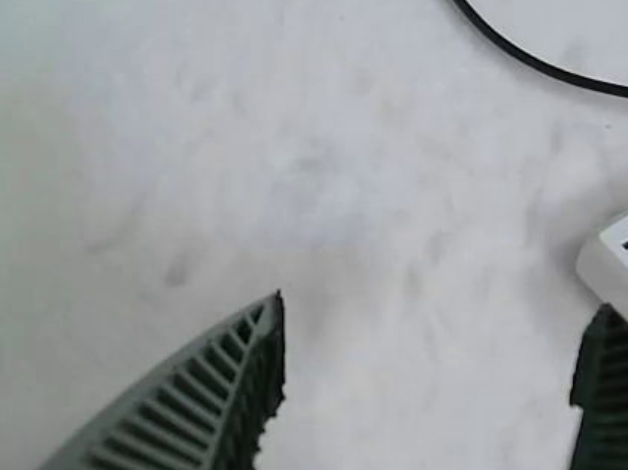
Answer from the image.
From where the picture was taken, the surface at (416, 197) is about 183 millimeters away.
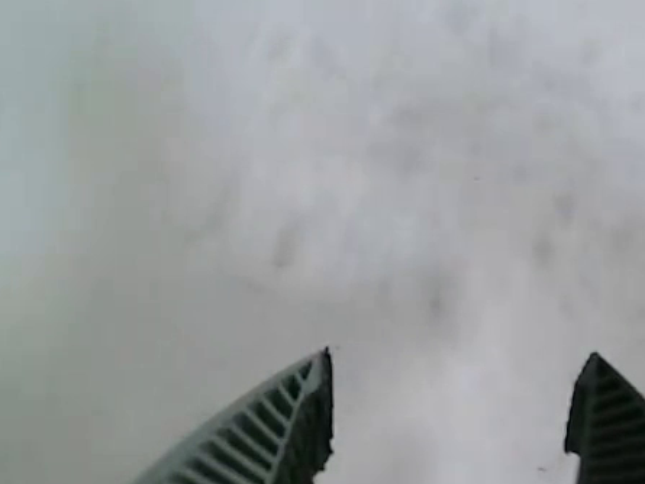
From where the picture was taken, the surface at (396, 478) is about 149 millimeters away.
